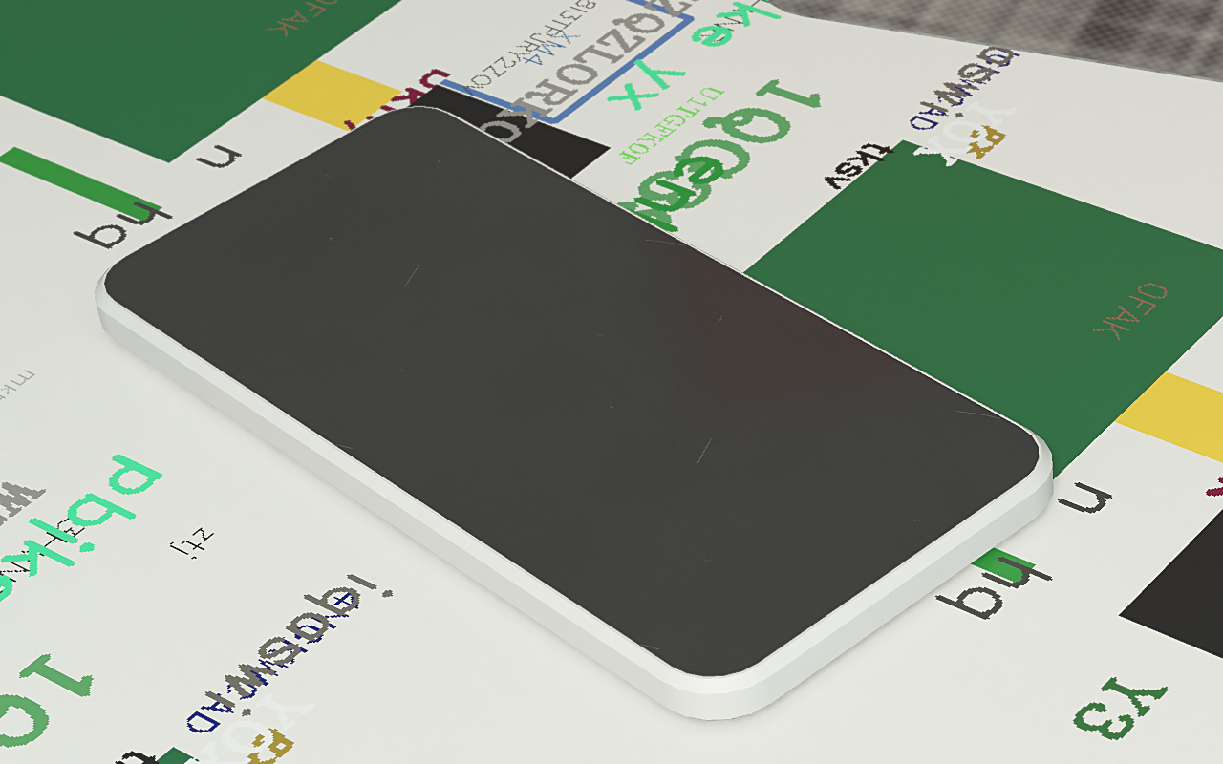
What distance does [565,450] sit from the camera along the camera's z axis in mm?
576

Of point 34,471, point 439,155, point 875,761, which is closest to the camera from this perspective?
point 875,761

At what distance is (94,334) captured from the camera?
0.63 m

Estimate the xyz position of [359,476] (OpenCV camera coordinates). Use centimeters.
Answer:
(-3.9, 1.5, 57.8)

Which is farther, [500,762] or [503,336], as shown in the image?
[503,336]

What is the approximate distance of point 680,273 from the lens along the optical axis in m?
0.61

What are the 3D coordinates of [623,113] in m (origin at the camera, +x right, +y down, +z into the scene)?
(0.002, -0.048, 0.666)

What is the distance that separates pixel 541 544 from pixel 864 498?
49mm

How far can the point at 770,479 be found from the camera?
0.56 metres

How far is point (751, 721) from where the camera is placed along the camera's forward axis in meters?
0.54

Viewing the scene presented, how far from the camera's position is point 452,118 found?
65.5cm

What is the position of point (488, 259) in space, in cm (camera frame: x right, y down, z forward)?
(-2.0, -2.0, 61.9)

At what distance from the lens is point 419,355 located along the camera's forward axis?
0.60 m

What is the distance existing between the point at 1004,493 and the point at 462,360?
94 mm

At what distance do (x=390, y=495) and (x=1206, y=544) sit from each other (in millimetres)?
124

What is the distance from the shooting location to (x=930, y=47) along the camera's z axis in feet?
2.21

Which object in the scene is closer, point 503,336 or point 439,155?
point 503,336

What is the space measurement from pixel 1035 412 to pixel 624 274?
0.07 meters

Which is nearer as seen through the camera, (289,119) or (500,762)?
(500,762)

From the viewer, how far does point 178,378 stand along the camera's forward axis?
611 mm

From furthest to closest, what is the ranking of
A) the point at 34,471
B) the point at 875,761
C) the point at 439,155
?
the point at 439,155
the point at 34,471
the point at 875,761

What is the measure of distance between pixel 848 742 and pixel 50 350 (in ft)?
0.56

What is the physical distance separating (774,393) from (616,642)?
6.0cm
